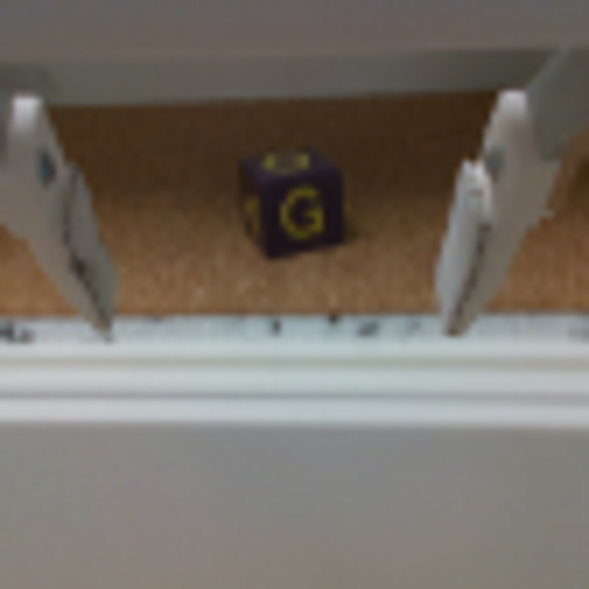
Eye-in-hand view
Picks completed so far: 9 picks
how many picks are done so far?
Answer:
9 picks
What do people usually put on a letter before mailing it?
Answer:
A postage stamp
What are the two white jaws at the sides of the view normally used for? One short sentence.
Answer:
They are used to grasp and hold objects.
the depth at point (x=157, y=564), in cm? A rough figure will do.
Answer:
26 centimetres
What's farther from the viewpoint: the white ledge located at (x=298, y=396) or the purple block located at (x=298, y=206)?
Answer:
The purple block
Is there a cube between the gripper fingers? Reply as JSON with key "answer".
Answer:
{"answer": "yes"}
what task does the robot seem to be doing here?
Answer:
Reaching to pick something up
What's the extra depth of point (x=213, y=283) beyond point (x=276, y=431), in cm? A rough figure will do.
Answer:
6 centimetres
